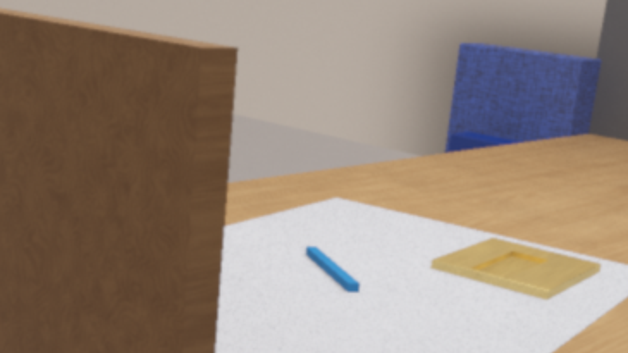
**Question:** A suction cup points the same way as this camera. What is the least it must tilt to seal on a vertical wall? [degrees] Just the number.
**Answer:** 11

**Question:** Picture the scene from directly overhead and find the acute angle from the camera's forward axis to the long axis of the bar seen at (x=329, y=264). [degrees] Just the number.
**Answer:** 21

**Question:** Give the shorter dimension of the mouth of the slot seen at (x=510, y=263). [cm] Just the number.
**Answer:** 4.5

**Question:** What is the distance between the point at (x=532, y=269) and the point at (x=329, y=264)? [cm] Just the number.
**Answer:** 23.0

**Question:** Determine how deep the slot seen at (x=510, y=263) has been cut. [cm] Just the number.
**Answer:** 0.6

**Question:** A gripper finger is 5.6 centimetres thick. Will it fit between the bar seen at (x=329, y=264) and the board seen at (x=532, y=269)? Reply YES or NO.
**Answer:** YES.

